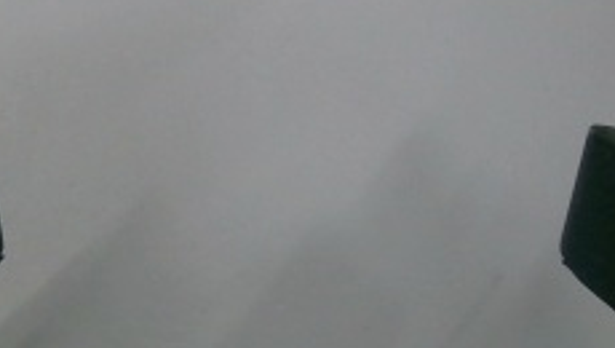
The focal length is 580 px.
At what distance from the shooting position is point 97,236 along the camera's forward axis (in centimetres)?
12.3

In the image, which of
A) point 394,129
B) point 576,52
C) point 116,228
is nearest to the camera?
point 116,228

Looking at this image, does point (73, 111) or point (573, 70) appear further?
point (573, 70)

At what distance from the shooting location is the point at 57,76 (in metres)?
0.138

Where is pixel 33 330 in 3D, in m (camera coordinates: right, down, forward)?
(-0.055, 0.032, 0.112)

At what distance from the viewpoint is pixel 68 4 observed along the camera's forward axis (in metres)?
0.147

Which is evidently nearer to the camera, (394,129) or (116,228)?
(116,228)

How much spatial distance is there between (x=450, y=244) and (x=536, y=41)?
0.225 ft

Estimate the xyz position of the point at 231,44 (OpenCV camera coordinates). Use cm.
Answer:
(-2.0, -3.4, 15.0)

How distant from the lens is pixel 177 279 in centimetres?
12.2

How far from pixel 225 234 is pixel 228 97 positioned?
3.6 cm

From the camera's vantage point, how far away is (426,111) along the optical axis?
0.151 meters

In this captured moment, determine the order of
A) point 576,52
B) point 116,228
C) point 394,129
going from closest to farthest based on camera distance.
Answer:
point 116,228, point 394,129, point 576,52

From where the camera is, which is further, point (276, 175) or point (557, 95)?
point (557, 95)

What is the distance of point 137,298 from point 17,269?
26 millimetres

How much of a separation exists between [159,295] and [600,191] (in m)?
0.083

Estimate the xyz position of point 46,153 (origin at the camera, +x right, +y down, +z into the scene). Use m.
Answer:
(-0.060, -0.005, 0.128)

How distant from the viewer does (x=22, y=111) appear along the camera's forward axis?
0.432 feet

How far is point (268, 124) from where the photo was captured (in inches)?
5.58

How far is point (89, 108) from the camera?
13.5 centimetres

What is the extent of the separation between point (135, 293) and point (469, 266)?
2.89 inches

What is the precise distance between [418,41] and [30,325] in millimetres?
119

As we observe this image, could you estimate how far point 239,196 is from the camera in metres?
0.132
